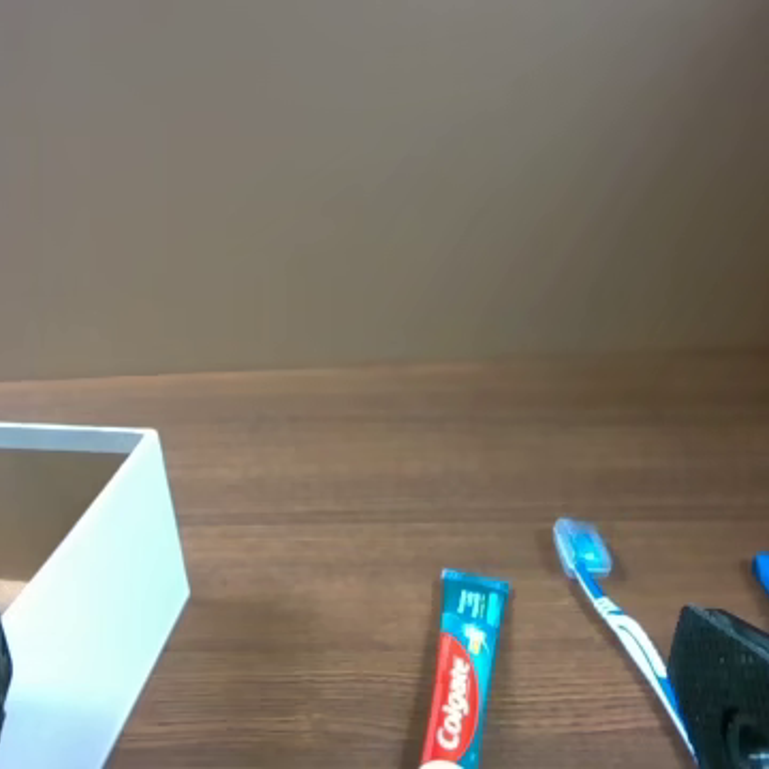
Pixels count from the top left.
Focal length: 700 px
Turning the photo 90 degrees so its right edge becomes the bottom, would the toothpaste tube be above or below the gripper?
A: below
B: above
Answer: A
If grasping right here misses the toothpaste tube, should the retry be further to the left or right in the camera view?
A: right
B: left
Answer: A
